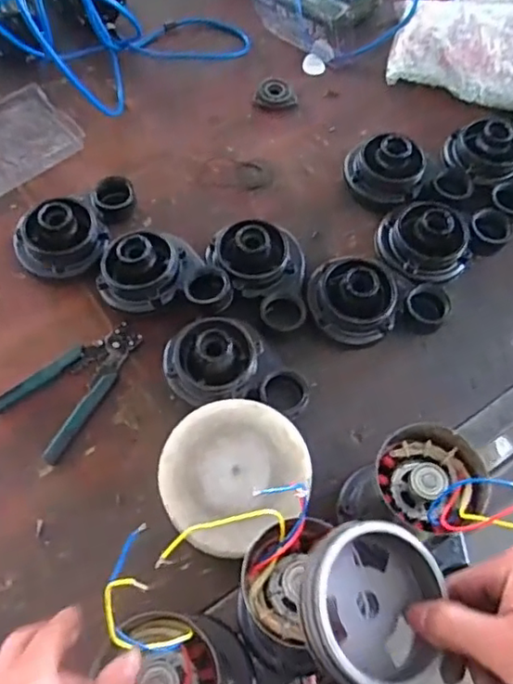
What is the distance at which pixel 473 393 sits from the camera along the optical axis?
717 millimetres

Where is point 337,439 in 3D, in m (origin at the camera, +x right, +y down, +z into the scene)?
(0.094, 0.113, 0.688)

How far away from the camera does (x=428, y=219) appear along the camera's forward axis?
732 millimetres

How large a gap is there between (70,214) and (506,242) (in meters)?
0.564

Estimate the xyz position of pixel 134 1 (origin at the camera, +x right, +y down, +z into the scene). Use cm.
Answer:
(-20.0, -56.1, 96.3)

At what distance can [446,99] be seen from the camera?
0.927 meters

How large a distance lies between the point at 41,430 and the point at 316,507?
32.4 cm

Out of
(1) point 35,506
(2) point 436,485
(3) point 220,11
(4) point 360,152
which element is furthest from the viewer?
(3) point 220,11

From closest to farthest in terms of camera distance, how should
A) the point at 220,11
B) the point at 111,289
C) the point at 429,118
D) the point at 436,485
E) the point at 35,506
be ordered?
the point at 436,485
the point at 35,506
the point at 111,289
the point at 429,118
the point at 220,11

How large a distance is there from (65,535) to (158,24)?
84.0 cm

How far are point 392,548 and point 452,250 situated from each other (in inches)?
18.60

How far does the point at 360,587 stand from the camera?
0.353m

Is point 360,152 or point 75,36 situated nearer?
point 360,152

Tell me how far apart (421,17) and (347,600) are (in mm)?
927

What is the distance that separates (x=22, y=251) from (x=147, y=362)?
0.695ft

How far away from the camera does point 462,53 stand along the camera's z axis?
2.989 ft

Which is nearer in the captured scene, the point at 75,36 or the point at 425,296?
the point at 425,296

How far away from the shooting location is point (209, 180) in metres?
0.840

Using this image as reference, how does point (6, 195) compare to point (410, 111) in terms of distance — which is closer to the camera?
point (6, 195)

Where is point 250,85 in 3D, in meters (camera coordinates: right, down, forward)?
(-0.009, -0.406, 0.929)

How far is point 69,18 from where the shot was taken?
943mm

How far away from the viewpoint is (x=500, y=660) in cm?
31.9

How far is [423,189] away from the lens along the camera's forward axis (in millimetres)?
819
